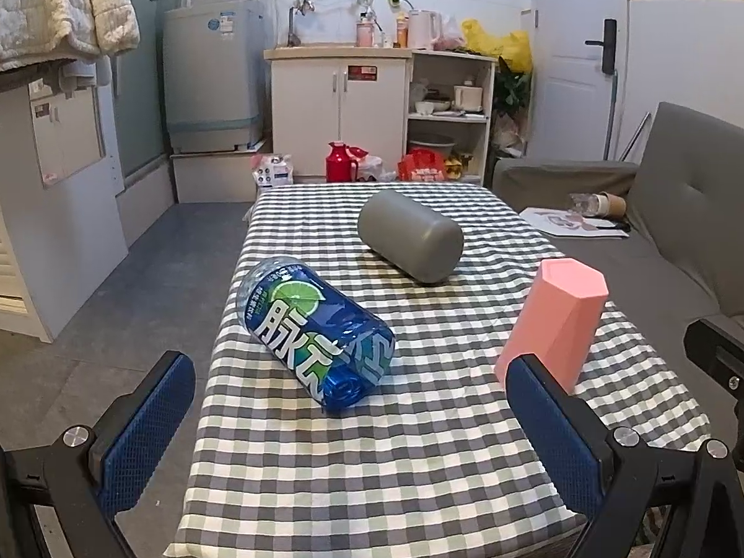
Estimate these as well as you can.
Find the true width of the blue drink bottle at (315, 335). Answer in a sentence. A grasp on the blue drink bottle at (315, 335) requires a jaw opening of about 6.0cm.
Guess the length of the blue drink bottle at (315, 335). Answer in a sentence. The overall length of the blue drink bottle at (315, 335) works out to 12.3cm.
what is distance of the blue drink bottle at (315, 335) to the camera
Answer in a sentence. The camera is separated from the blue drink bottle at (315, 335) by 22.4cm.
